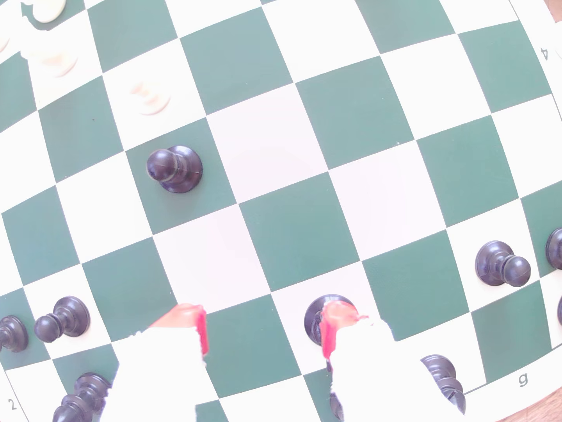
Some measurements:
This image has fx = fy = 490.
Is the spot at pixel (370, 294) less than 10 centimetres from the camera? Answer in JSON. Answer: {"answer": false}
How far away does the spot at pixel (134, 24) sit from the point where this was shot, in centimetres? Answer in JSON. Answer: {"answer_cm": 19.2}
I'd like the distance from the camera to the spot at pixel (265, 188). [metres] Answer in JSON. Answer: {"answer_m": 0.190}
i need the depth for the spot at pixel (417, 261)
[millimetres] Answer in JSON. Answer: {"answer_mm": 187}
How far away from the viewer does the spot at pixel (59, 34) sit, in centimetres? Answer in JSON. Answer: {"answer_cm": 19.4}
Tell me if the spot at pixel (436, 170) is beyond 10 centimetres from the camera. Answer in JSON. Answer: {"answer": true}
